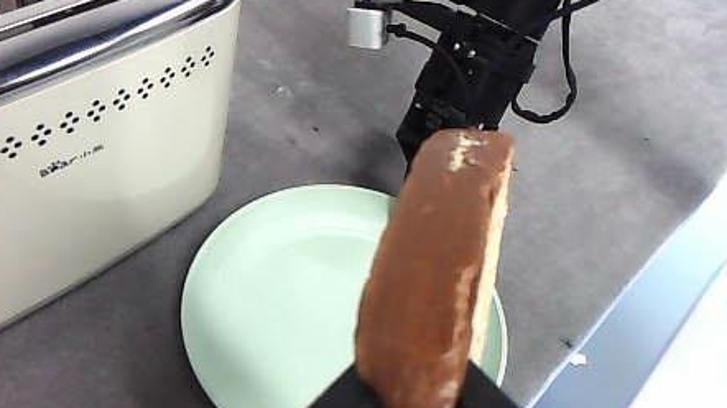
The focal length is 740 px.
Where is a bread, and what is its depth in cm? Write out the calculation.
Pixel: (426, 295)
Edge pixels: (355, 359), (464, 375)
Size in pixels = sqrt((464 - 355)^2 + (375 - 359)^2) = 110 px
Real size ≈ 1.6 cm
Distance from the camera = focal length * real size / size in pixels = 740 * 1.6 / 110 = 10.8 cm
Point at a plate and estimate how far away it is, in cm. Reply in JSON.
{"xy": [273, 287], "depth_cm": 47.4}
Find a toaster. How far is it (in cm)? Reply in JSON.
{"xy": [55, 68], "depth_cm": 30.7}
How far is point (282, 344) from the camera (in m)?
0.45
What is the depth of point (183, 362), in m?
0.43
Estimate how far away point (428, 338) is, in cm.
9.9
